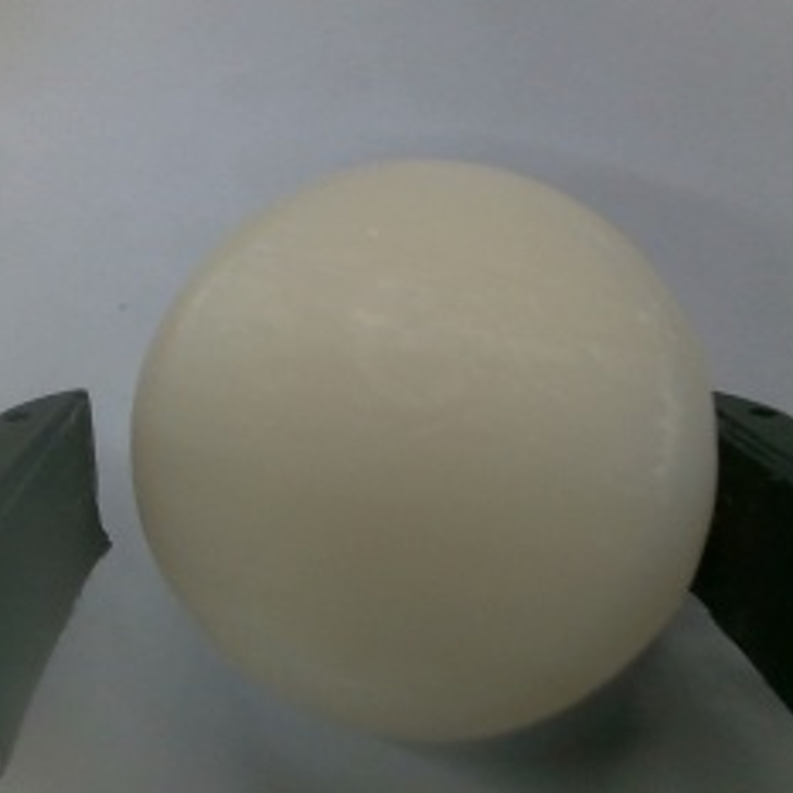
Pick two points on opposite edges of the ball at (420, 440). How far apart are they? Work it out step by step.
Physical size ≈ 5.6 cm
Endpoints: (259, 215), (596, 685)
Apparent size = √((596 − 259)² + (685 − 215)²) = 578 px
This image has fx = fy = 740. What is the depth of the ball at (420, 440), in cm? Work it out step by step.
Distance from the camera = focal length × physical size / apparent size = 740 × 5.6 / 578 = 7.2 cm
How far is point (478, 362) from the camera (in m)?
0.07
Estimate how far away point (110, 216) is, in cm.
13.0
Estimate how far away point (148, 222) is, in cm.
12.9
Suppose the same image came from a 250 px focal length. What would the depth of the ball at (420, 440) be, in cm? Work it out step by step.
Distance from the camera = focal length × physical size / apparent size = 250 × 5.6 / 578 = 2.4 cm
